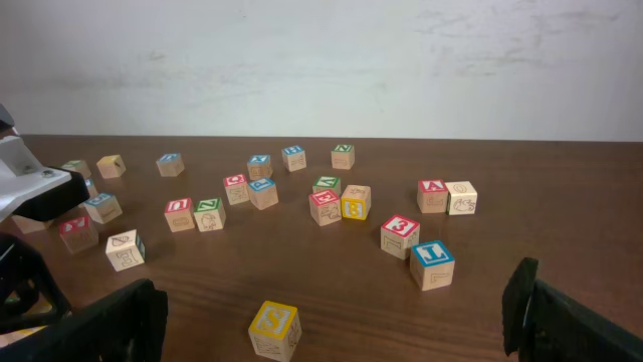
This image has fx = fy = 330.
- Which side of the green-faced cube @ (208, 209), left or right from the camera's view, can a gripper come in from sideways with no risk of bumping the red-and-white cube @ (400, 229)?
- Left
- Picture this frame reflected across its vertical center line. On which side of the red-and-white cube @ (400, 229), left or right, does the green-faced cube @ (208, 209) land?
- Right
